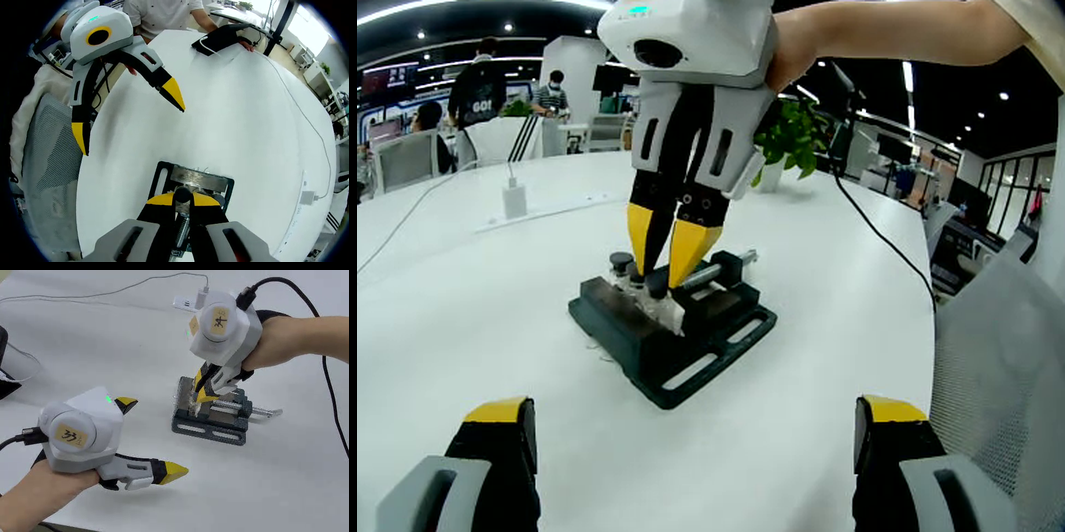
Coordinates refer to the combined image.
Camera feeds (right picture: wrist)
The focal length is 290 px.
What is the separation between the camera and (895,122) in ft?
14.43

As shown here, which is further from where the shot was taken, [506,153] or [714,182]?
[506,153]

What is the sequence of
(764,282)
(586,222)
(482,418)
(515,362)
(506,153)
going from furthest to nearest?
(506,153) > (586,222) > (764,282) > (515,362) > (482,418)

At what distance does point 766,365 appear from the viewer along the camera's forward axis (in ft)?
0.74

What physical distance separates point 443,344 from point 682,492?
0.22 meters

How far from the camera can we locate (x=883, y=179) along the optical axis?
409.3 centimetres

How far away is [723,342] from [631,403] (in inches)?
3.59

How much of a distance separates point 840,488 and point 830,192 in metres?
1.17

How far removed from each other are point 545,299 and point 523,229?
0.20m

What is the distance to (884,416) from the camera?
8.1 centimetres

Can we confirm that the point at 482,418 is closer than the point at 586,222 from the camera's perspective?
Yes

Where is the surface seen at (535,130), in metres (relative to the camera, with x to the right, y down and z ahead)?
(-0.691, -0.555, 0.927)

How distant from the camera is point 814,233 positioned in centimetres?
56.0

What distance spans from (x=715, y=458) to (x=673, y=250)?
129 millimetres

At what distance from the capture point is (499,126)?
2.551 feet

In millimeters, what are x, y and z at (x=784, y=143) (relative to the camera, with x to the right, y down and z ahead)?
(198, -323, 708)

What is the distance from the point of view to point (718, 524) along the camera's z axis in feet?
0.35

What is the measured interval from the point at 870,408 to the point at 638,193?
0.17 meters

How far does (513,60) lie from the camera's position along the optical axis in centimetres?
345.3

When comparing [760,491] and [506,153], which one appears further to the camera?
[506,153]

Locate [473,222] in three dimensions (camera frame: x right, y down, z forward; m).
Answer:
(-0.401, -0.081, 0.372)

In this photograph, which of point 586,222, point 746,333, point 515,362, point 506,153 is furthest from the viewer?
point 506,153

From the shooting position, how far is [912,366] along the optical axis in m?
0.25
